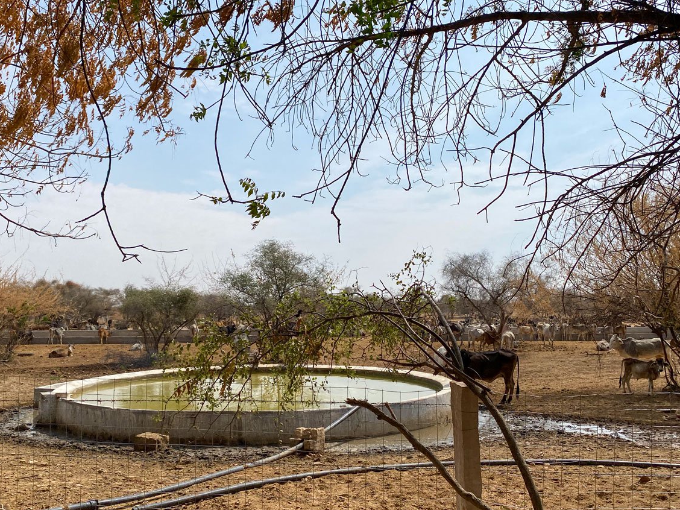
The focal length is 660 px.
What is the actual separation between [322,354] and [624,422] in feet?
29.5

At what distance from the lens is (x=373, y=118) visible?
10.0 ft

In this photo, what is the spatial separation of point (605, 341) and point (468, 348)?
584 centimetres

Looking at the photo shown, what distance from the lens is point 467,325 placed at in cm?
3160

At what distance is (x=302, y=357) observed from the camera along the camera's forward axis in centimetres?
301

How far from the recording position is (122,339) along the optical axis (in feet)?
101

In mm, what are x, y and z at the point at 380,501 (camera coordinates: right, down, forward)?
(374, 2278, 6092)

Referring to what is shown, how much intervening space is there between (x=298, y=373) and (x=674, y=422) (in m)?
9.50

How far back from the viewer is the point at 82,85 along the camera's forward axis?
4.10 m

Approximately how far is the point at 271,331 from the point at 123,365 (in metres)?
19.0

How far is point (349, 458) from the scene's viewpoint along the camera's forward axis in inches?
328

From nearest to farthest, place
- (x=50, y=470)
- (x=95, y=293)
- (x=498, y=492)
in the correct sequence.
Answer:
(x=498, y=492)
(x=50, y=470)
(x=95, y=293)

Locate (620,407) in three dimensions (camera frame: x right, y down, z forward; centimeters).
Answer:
(504, 275, 1215)

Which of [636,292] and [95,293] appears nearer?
[636,292]

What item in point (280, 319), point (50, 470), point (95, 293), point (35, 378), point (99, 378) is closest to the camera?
point (280, 319)

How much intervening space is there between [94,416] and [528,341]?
26.6m

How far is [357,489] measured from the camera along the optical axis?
6.59 m

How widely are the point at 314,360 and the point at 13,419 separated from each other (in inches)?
398

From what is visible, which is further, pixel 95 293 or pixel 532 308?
pixel 95 293

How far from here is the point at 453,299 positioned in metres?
7.57

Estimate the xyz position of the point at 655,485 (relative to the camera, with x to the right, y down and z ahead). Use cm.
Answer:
(316, 232, 677)

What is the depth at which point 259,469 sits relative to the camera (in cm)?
758

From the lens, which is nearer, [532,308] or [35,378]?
[35,378]
